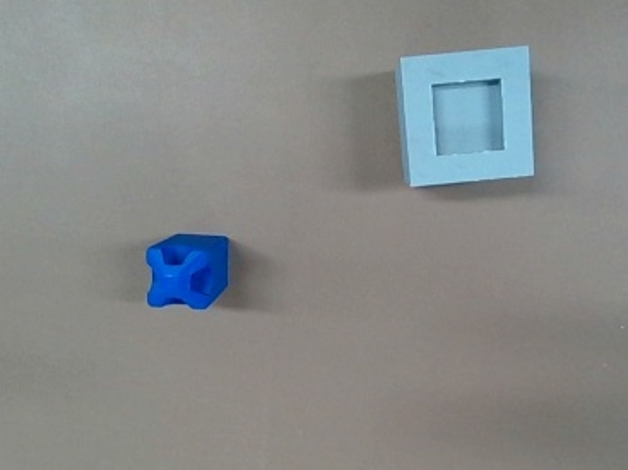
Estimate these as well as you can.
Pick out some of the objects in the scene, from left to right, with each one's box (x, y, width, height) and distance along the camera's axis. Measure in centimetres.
1. blue plastic block: [145, 234, 84, 75], 48.1 cm
2. blue plastic block: [395, 46, 139, 140], 48.0 cm

